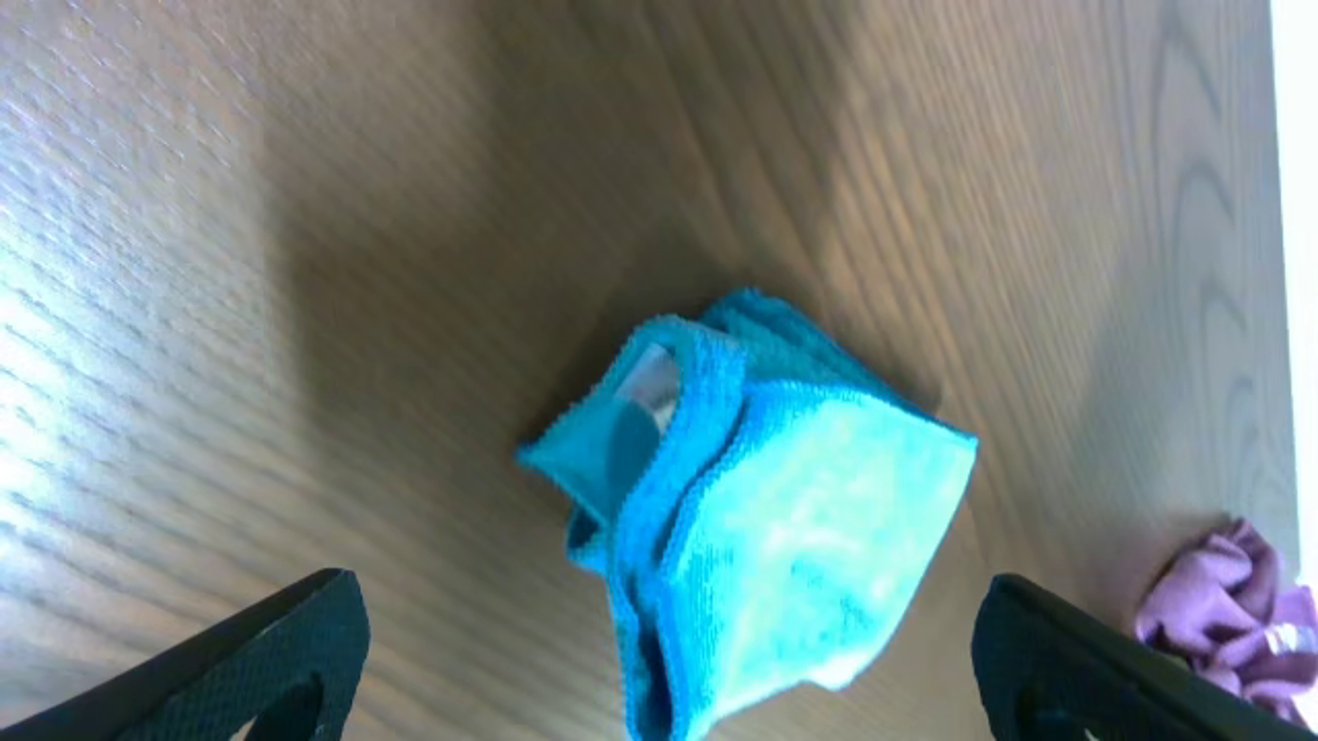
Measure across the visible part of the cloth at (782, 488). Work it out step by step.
True span ≈ 12.6 cm
Edge pixels: (586, 567), (941, 425)
Span in pixels = sqrt((941 - 586)^2 + (567 - 425)^2) = 382 px
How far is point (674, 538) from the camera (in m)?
0.172
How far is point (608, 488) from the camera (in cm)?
17.8
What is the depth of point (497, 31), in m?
0.158
